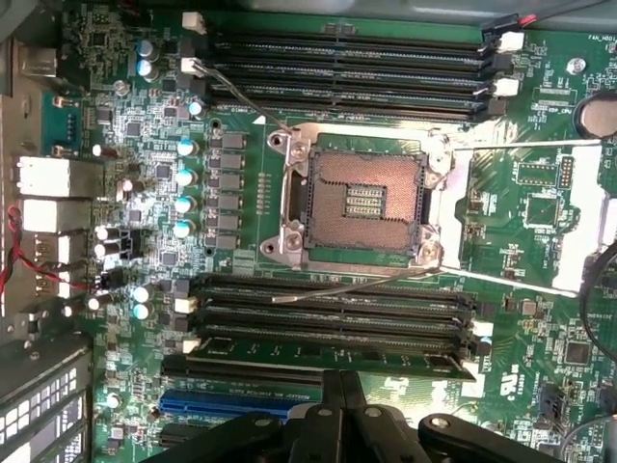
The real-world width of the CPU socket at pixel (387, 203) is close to 3 inches.
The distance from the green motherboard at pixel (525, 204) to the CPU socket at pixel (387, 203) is 3 inches.
